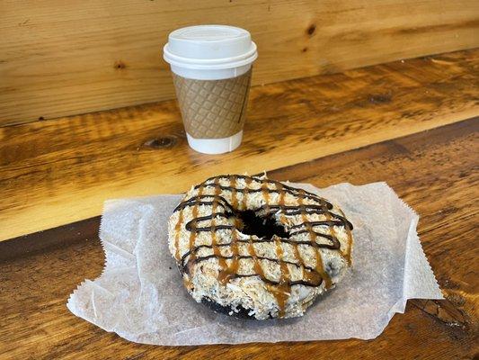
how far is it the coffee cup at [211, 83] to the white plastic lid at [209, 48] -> 34 mm
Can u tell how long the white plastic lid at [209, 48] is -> 77 mm
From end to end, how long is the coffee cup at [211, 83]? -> 111 mm
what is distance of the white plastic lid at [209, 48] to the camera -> 601 mm
